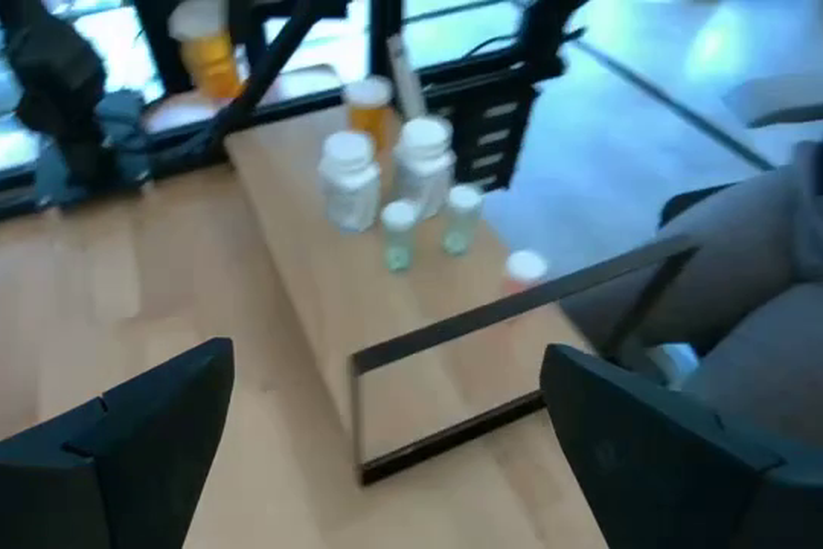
**Question:** Sweeping a ruler's edge bottom-to-top across the picture, which object does it meet first, the white cap at (x=525, y=264) or the bottle at (x=348, y=165)?
**Answer:** the white cap

**Question:** If detections are sorted by top-left-origin y in descending order, which comes first, the white cap at (x=525, y=264) or the bottle at (x=348, y=165)?
**Answer:** the white cap

**Question:** Which direction, left or right, is a sideways-moving arm going if it passes over the white cap at (x=525, y=264) before the bottle at (x=348, y=165)?
**Answer:** left

**Question:** If this shot were displayed unmirrored, unlike a selfie preview, is the bottle at (x=348, y=165) on the right or left of the white cap at (x=525, y=264)?
**Answer:** left

